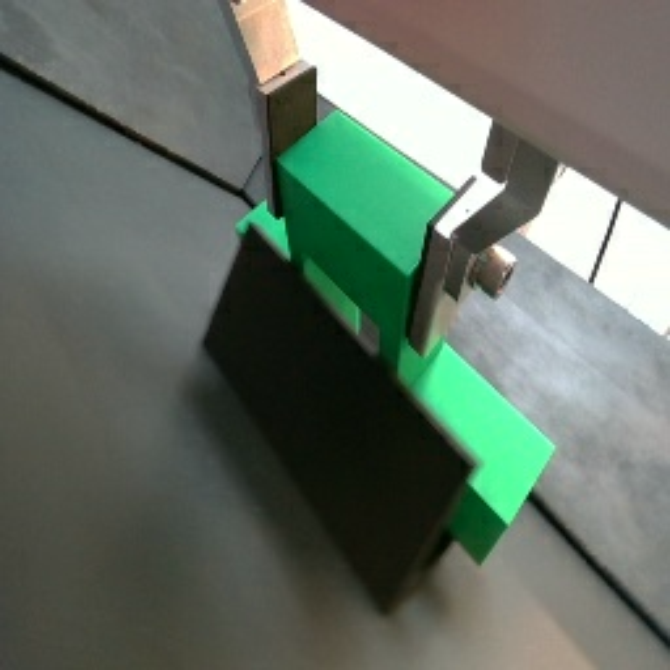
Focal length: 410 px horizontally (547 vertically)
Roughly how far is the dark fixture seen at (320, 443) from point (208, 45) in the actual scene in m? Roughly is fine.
0.46
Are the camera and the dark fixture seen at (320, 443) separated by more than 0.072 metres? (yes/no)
Yes
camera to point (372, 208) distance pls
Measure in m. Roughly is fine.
0.13
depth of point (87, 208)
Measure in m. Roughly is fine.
0.22
